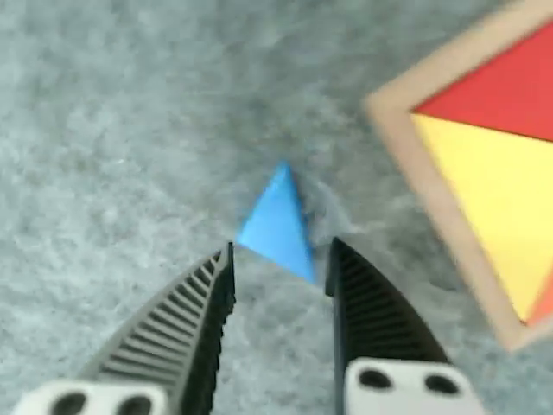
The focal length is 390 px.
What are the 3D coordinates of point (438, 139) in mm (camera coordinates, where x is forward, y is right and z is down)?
(129, 54, -23)

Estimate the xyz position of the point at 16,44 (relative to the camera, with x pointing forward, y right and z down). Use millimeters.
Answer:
(126, -84, -53)

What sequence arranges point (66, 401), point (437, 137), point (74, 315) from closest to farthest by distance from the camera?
point (66, 401)
point (437, 137)
point (74, 315)

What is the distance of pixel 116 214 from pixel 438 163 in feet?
0.382

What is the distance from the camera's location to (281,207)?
14.0cm

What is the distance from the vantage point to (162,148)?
138 mm

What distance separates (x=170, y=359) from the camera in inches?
3.19

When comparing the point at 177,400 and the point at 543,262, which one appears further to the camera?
the point at 543,262

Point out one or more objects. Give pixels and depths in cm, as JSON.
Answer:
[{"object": "square wooden tray", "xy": [467, 60], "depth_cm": 12.1}, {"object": "blue triangle", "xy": [278, 217], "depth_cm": 14.1}]

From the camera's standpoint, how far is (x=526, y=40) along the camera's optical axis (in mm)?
120

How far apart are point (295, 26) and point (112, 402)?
0.114m

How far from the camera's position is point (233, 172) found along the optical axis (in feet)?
0.464

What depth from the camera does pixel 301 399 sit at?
0.586ft

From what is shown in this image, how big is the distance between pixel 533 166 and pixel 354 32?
0.075m

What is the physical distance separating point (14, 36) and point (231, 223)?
94 mm

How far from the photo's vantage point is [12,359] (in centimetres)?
16.8

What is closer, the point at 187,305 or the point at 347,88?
the point at 187,305

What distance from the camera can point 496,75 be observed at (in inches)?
4.84
